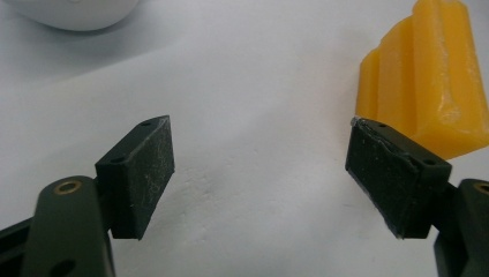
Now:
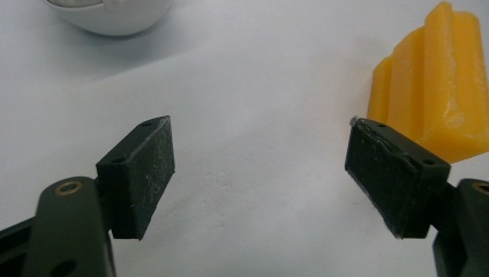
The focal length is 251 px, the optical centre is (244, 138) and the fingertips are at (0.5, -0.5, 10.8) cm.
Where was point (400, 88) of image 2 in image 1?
[390, 82]
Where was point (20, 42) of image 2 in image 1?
out of view
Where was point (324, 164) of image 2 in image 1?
[313, 165]
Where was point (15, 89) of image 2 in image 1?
out of view
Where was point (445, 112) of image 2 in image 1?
[440, 106]
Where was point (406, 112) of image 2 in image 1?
[397, 107]
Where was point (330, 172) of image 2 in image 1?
[319, 173]
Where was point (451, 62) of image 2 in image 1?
[443, 53]
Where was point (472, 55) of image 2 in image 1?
[463, 45]
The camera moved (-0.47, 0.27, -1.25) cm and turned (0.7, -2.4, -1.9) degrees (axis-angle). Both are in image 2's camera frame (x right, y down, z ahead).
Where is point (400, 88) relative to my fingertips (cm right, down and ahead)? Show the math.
Same point in image 1: (390, 82)
Lens distortion: small
With the camera's turn undone = (390, 82) rotated by (-0.7, 2.4, 1.9) degrees = (406, 89)
Disparity in x = 406 - 400 = 6 px, too small to triangulate
Depth ≈ 17.0 cm
Right of the camera = (x - centre x) × depth / focal length = (400 - 244) × 17.0 / 251 = 10.6 cm
Down from the camera = (y - centre y) × depth / focal length = (88 - 138) × 17.0 / 251 = -3.4 cm
Offset = (right, down, depth) - fingertips = (10.6, -3.4, 17.0) - (0.5, -0.5, 10.8) = (10.1, -2.9, 6.2) cm
If I closed now, would that point be between the fingertips? no
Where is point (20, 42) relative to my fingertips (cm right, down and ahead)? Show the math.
Same point in image 1: out of view, so can't triangulate
Depth ≈ 17.6 cm
Right of the camera ≈ -15.9 cm
Down from the camera ≈ -6.8 cm
Offset = (right, down, depth) - fingertips = (-15.9, -6.8, 17.6) - (0.5, -0.5, 10.8) = (-16.4, -6.3, 6.8) cm
If I closed now, would that point be between the fingertips? no
